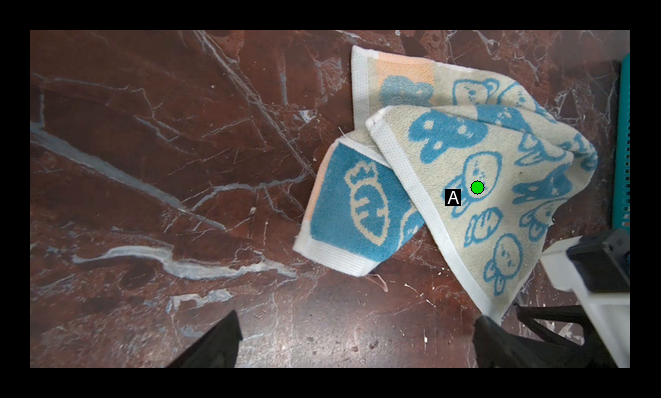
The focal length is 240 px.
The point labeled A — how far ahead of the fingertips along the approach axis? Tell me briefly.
Roughly 14.4 centimetres.
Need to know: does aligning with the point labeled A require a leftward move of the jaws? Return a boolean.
False
